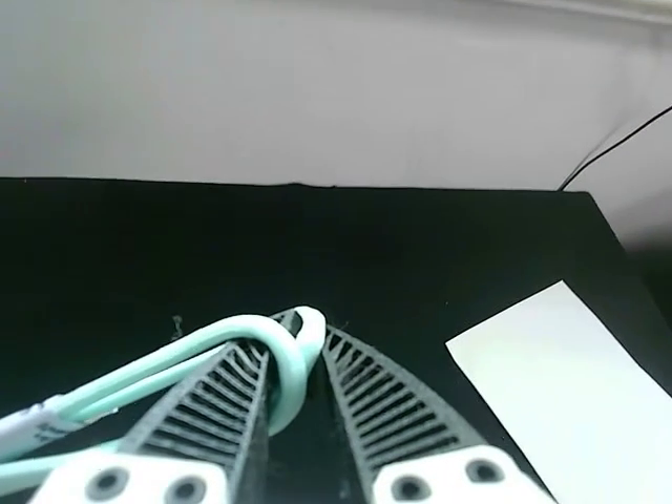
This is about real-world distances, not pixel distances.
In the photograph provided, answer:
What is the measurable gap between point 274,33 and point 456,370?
0.357 metres

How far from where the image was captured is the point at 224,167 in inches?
19.88

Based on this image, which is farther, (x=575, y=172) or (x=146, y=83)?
(x=575, y=172)

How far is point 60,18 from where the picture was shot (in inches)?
13.48

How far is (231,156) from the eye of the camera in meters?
0.496

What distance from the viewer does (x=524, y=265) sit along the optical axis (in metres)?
0.588

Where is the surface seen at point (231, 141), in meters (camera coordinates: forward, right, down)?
(0.477, -0.118, -0.112)

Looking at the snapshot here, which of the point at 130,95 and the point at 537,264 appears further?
the point at 537,264

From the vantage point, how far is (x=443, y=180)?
2.031 feet

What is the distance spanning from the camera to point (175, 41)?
0.378 meters

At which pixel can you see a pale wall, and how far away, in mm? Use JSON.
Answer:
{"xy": [315, 84], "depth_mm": 444}

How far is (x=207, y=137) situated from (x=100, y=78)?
105mm

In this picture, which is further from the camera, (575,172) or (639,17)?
(575,172)

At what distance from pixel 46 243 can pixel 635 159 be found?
0.744m

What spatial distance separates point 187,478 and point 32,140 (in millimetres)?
455

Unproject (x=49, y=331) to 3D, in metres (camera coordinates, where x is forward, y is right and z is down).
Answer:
(0.415, -0.261, 0.069)

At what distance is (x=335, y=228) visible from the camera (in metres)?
0.560

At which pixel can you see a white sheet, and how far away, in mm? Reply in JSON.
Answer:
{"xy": [572, 395], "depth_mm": 491}

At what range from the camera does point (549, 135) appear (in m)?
0.598
